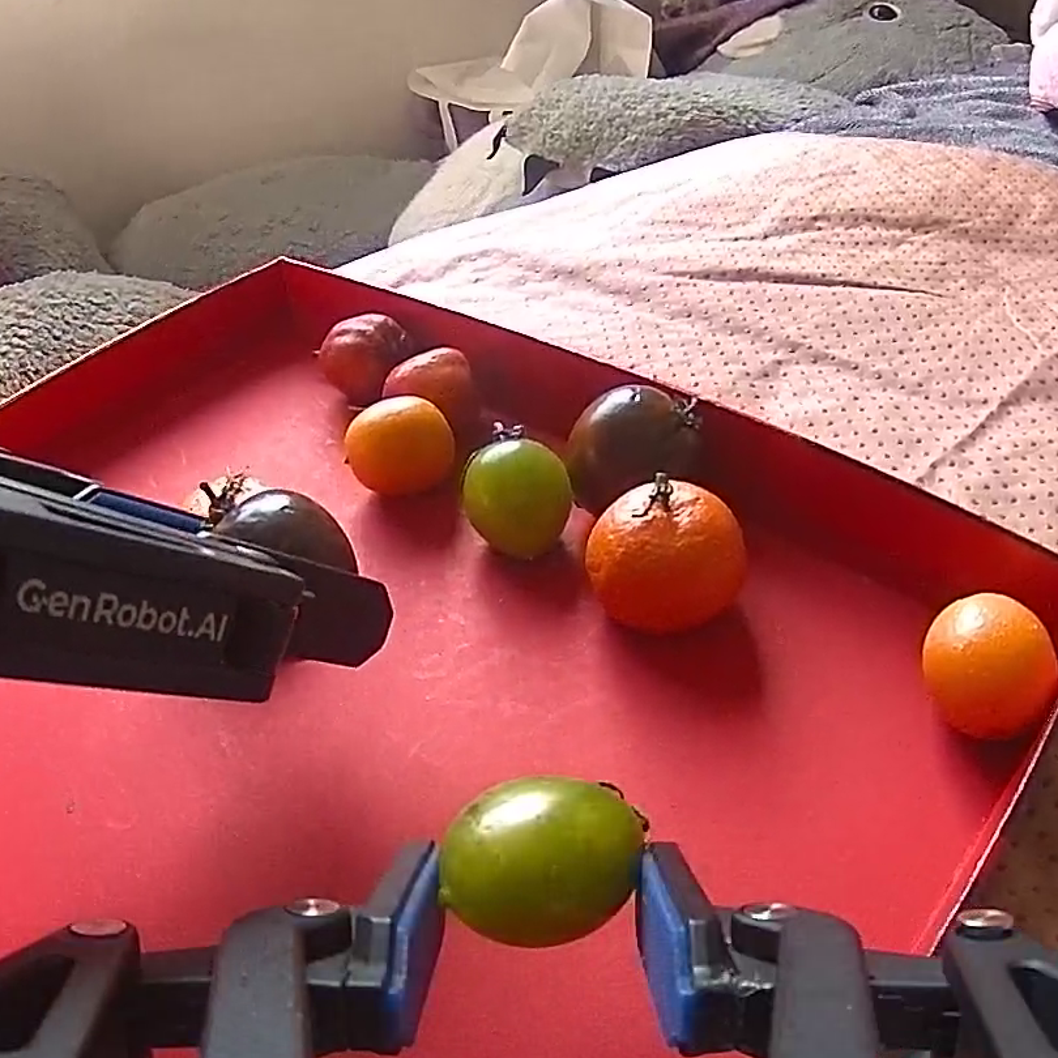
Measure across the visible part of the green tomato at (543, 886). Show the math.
Real size ~ 2.4 cm
Endpoints: (543, 776), (543, 948)
Apparent size = 948 - 776 = 172 px
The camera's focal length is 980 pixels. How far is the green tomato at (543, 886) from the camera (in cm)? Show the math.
Distance from the camera = focal length * real size / apparent size = 980 * 2.4 / 172 = 13.7 cm
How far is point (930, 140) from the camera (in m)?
0.526
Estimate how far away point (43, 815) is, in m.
0.228
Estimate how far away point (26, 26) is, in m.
0.896
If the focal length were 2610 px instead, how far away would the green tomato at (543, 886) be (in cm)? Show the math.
Distance from the camera = focal length * real size / apparent size = 2610 * 2.4 / 172 = 36.4 cm
